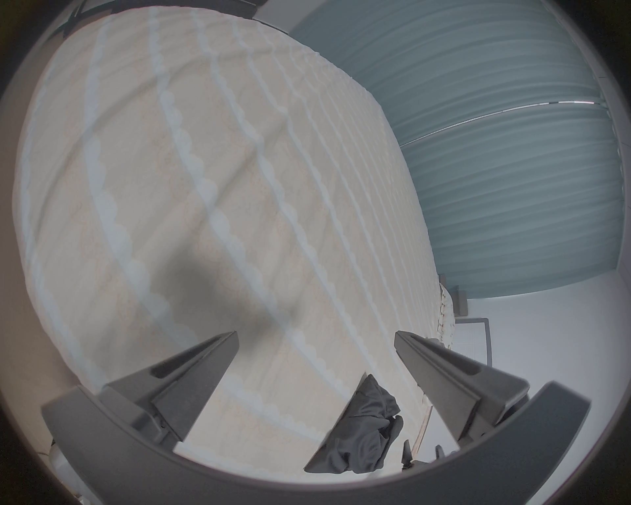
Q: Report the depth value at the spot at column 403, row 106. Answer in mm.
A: Roughly 978 mm.
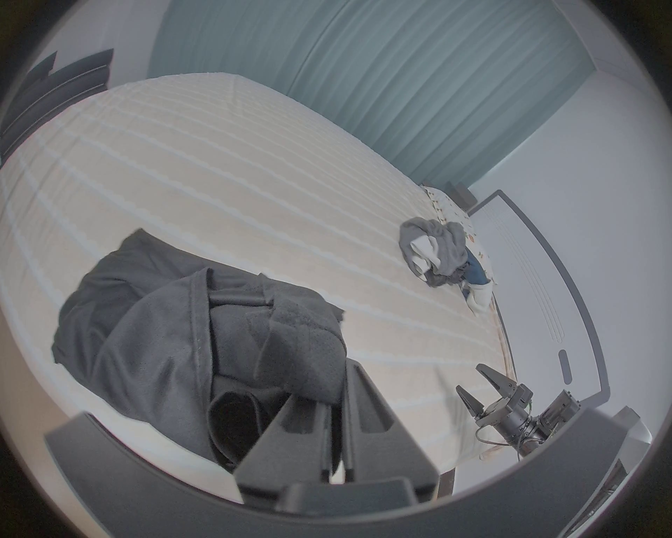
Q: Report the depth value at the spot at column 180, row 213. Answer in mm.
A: Roughly 203 mm.
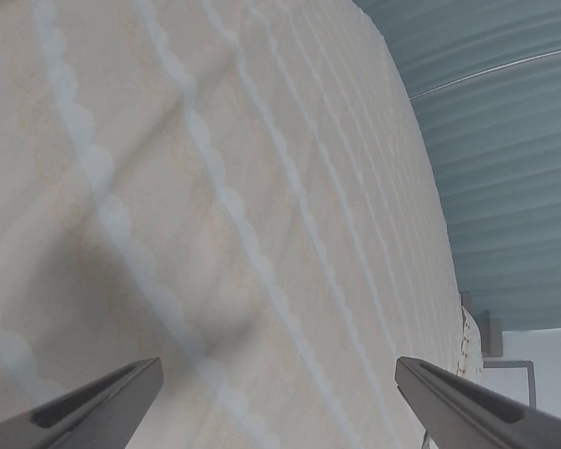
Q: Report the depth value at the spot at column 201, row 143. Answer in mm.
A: Roughly 167 mm.
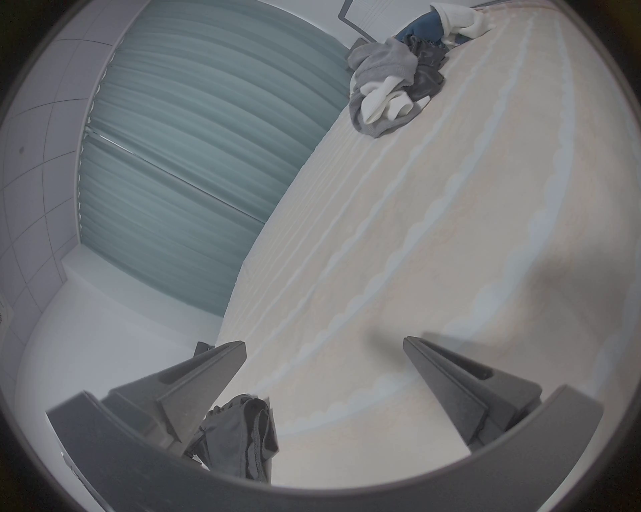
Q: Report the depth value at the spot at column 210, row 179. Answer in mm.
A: Roughly 1285 mm.
